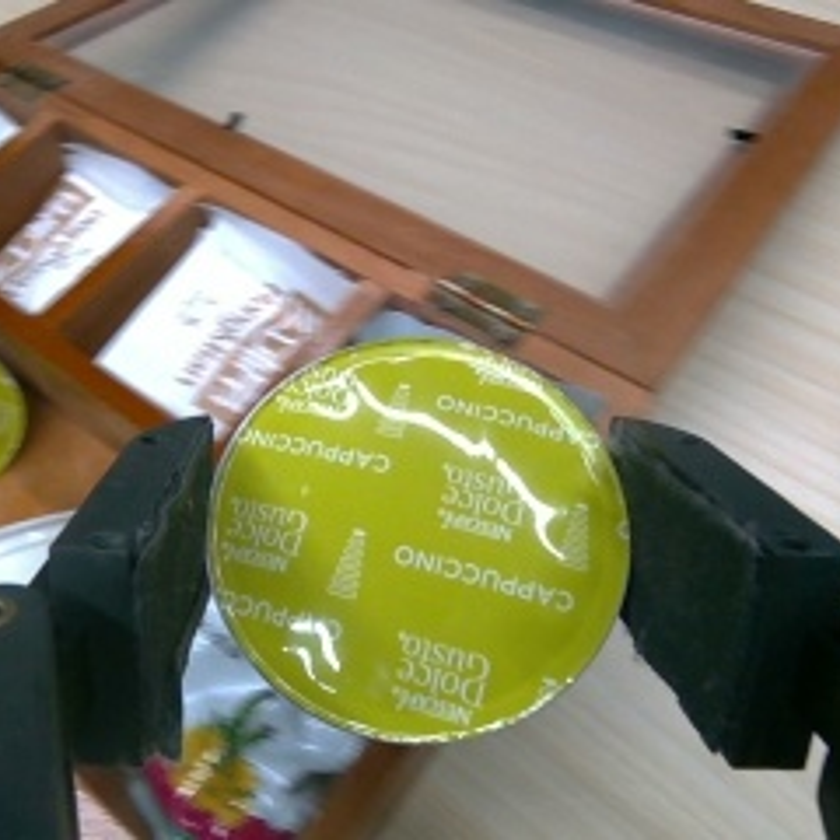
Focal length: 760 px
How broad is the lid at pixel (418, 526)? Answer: 4.5 cm.
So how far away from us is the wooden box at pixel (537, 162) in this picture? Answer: 26.7 cm.
